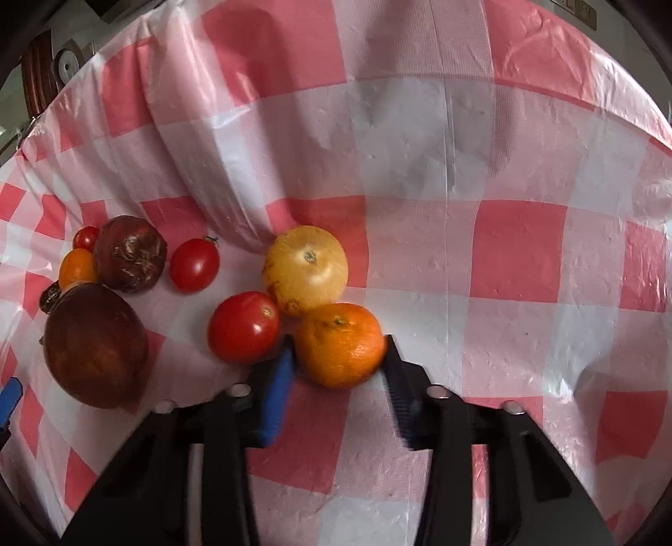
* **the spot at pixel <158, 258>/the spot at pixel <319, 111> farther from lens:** the spot at pixel <158, 258>
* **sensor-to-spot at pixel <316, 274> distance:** 0.11 m
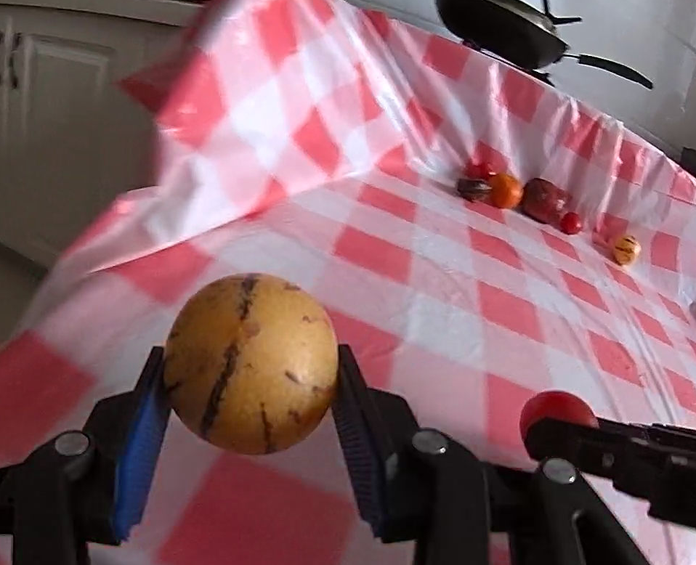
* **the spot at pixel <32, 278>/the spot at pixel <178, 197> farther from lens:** the spot at pixel <32, 278>
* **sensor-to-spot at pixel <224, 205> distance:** 0.26 m
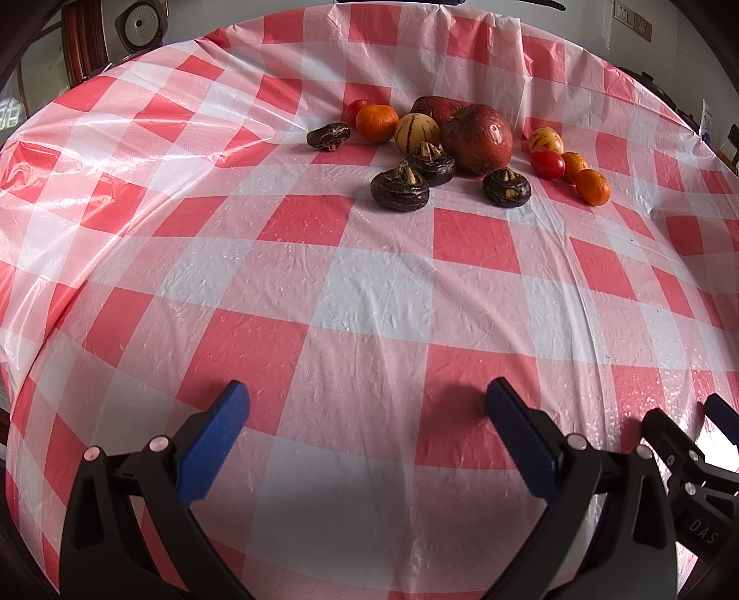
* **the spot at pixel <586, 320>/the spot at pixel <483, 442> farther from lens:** the spot at pixel <586, 320>
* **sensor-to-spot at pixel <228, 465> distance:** 0.09 m
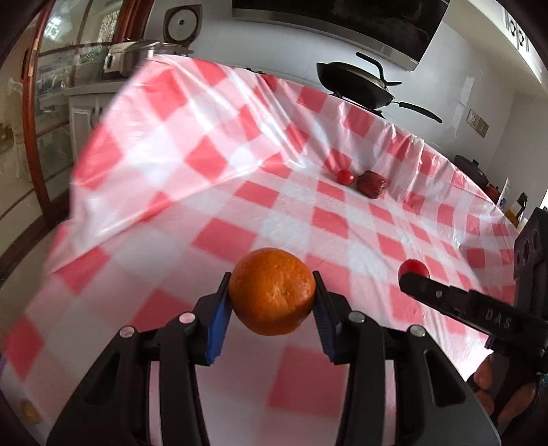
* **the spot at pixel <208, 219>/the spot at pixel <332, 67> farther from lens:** the spot at pixel <332, 67>
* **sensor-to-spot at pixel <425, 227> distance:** 0.42 m
